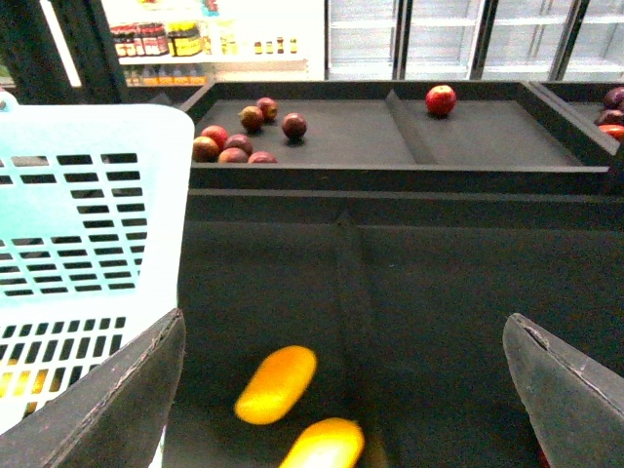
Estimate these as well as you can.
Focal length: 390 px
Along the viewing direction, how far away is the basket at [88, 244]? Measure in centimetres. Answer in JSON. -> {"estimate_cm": 33.9}
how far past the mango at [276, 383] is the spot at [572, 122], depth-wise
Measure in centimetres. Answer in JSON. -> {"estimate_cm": 60.3}
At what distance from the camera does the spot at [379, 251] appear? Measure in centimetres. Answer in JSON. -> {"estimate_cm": 75.3}
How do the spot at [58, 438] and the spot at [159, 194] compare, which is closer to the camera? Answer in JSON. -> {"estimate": "spot at [58, 438]"}
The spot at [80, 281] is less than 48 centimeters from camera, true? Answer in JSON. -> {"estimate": true}
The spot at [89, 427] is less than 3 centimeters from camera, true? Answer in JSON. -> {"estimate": false}
